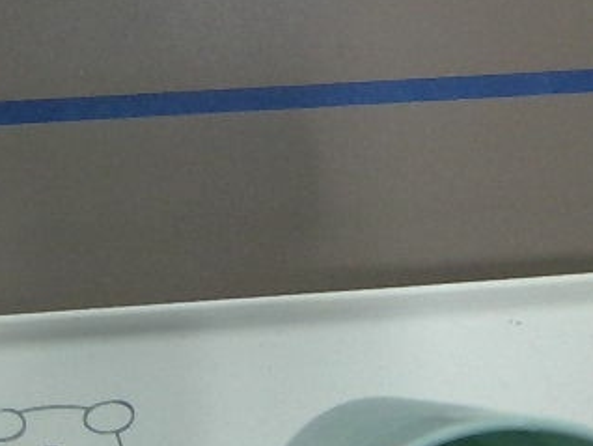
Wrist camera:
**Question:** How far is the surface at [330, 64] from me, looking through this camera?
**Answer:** ~36.2 centimeters

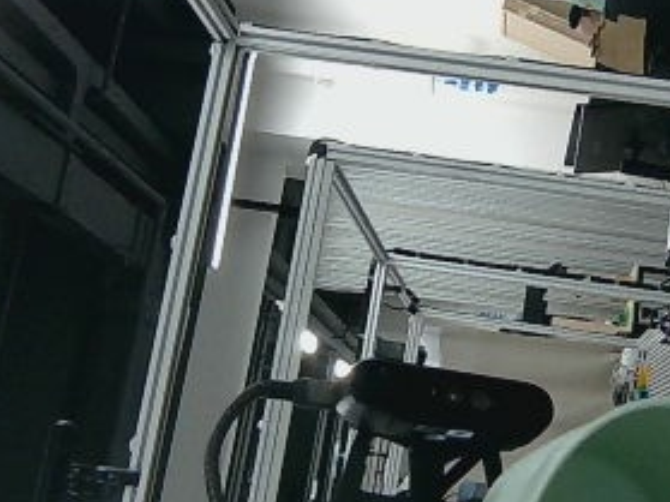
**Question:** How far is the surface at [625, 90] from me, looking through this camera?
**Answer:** ~154.5 centimeters

